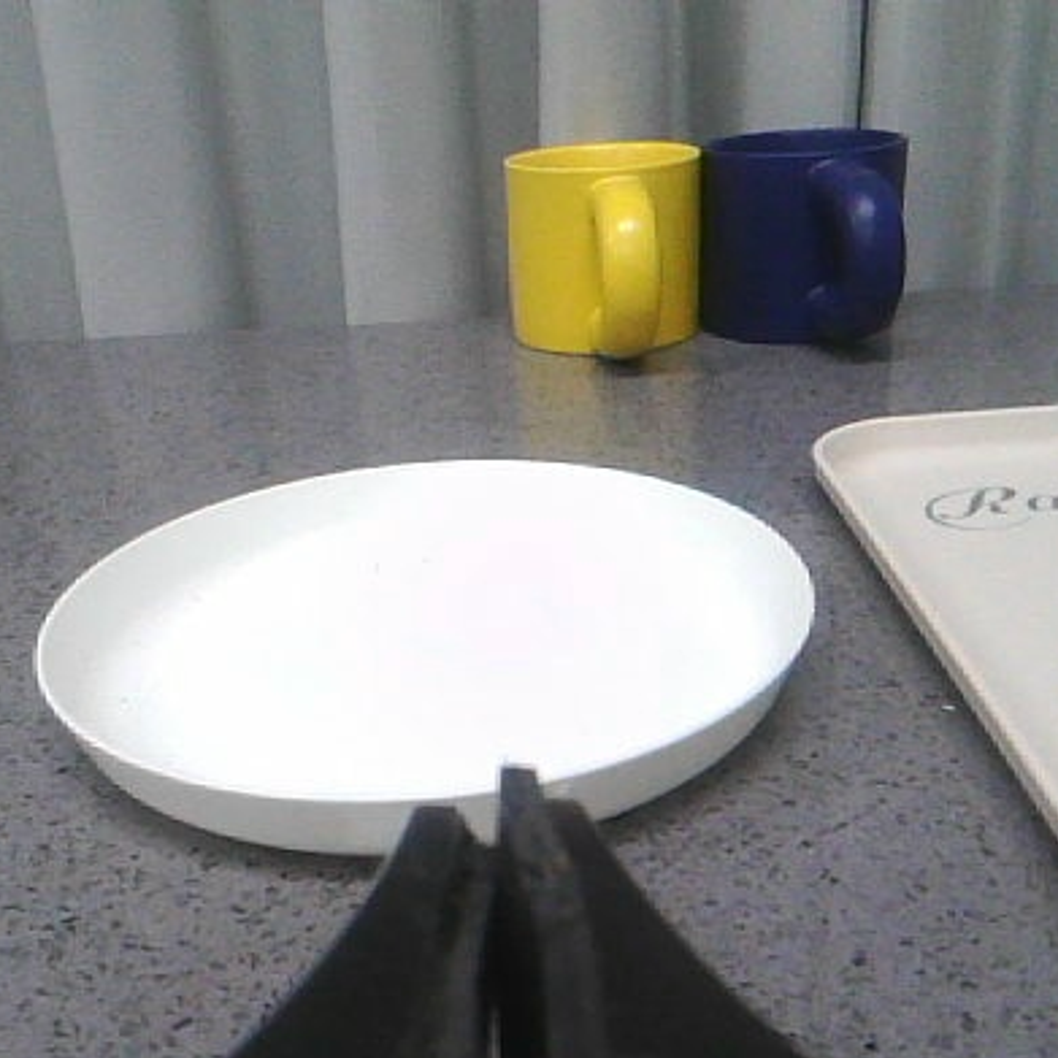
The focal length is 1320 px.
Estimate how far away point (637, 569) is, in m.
0.367
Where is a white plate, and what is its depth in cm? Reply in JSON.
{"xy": [309, 661], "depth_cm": 33.7}
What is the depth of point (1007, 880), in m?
0.239
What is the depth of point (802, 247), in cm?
56.1
